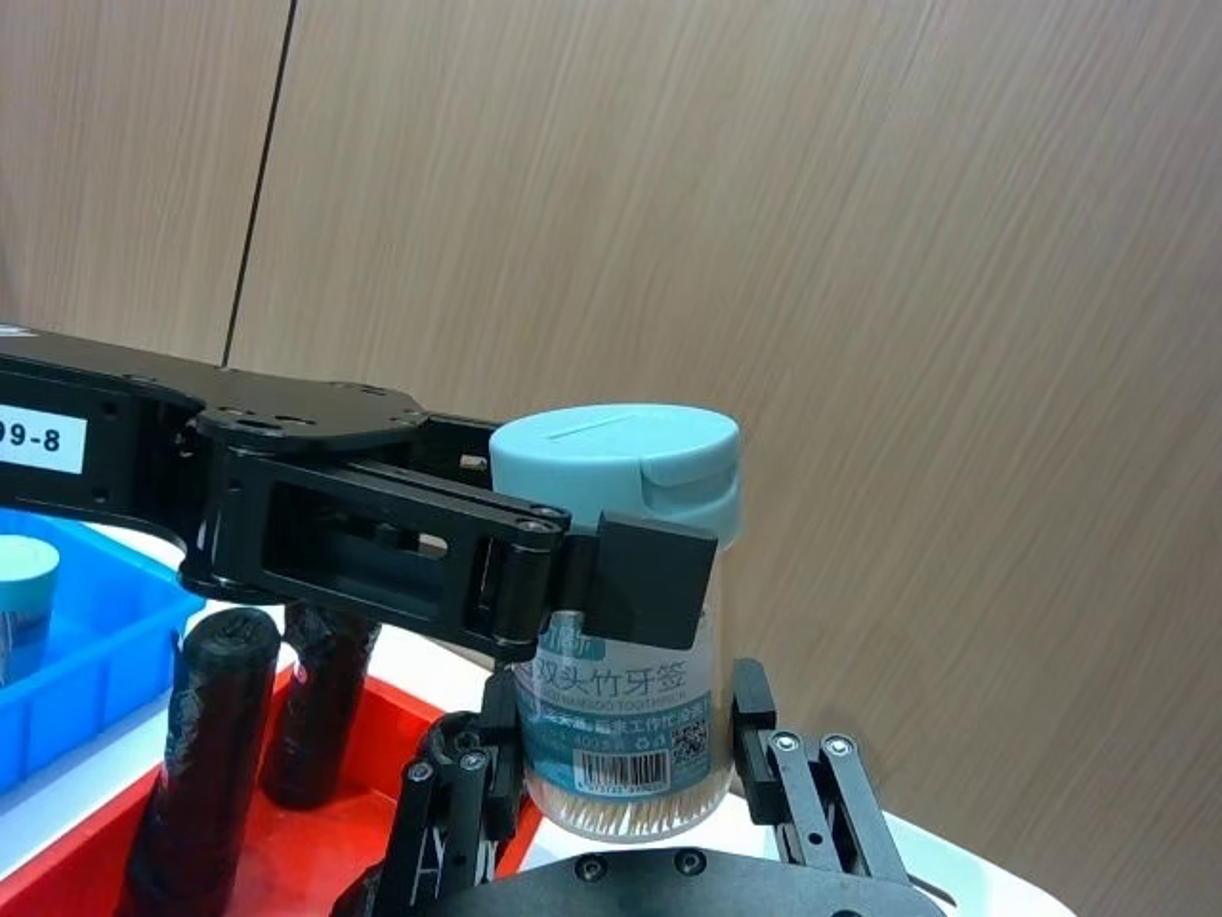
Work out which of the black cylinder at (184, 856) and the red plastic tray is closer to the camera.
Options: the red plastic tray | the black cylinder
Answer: the black cylinder
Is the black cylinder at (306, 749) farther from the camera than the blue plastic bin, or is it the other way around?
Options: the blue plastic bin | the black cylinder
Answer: the blue plastic bin
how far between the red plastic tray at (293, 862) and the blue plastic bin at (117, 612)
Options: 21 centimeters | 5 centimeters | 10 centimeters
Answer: 21 centimeters
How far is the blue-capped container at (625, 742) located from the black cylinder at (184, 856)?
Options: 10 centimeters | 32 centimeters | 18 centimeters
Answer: 32 centimeters
